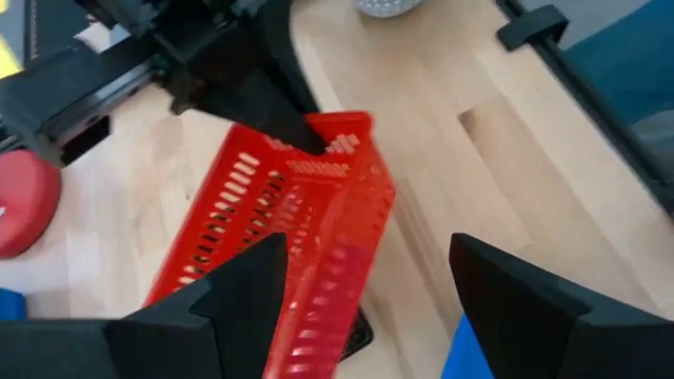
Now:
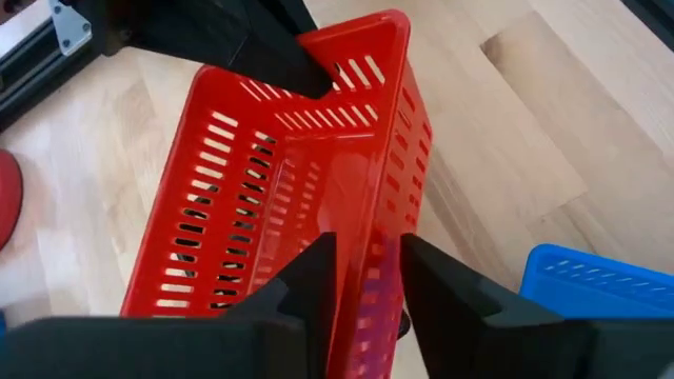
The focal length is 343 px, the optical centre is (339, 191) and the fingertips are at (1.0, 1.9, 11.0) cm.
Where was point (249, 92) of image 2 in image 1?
[269, 143]
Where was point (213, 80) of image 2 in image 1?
[244, 132]
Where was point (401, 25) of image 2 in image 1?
[369, 120]
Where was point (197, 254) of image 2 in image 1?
[214, 261]
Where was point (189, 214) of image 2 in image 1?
[209, 228]
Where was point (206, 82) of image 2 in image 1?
[239, 133]
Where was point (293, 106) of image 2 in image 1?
[299, 157]
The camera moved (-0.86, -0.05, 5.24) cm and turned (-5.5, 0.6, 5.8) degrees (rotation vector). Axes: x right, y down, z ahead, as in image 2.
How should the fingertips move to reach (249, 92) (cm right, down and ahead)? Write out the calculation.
Same point in image 1: (269, 143)
Lens distortion: small
Corrected for the turn = (269, 143) rotated by (5.5, -0.6, -5.8) degrees = (258, 116)
Disparity in y = 116 − 92 = 24 px
Pixels from centre = 116 − 191 = -75 px
Depth = (focal length × move down − pixels from centre × move ahead) / disparity = (343 × (-0.05) − (-75) × 5.24) / 24 = (-17.15 − (-393)) / 24 = 375.85 / 24 = 15.7 cm
Right of the camera = (x − centre x) × depth / focal length = (249 − 339) × 15.7 / 343 = -4.1 cm
Down from the camera = (y − centre y) × depth / focal length = (92 − 191) × 15.7 / 343 = -4.5 cm
Offset = (right, down, depth) − fingertips = (-4.1, -4.5, 15.7) − (1.0, 1.9, 11.0) = (-5.1, -6.4, 4.7) cm
Would the fingertips close on that exact spot? no
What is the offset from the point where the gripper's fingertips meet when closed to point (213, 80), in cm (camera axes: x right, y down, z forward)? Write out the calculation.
Same point in image 1: (244, 132)
Lens distortion: small
Corrected for the turn = (244, 132) rotated by (5.5, -0.6, -5.8) degrees = (231, 108)
Disparity in y = 108 − 80 = 28 px
Pixels from centre = 108 − 191 = -83 px
Depth = (focal length × move down − pixels from centre × move ahead) / disparity = (343 × (-0.05) − (-83) × 5.24) / 28 = (-17.15 − (-434.92)) / 28 = 417.77 / 28 = 14.9 cm
Right of the camera = (x − centre x) × depth / focal length = (213 − 339) × 14.9 / 343 = -5.5 cm
Down from the camera = (y − centre y) × depth / focal length = (80 − 191) × 14.9 / 343 = -4.8 cm
Offset = (right, down, depth) − fingertips = (-5.5, -4.8, 14.9) − (1.0, 1.9, 11.0) = (-6.5, -6.7, 3.9) cm
Would the fingertips close on that exact spot? no
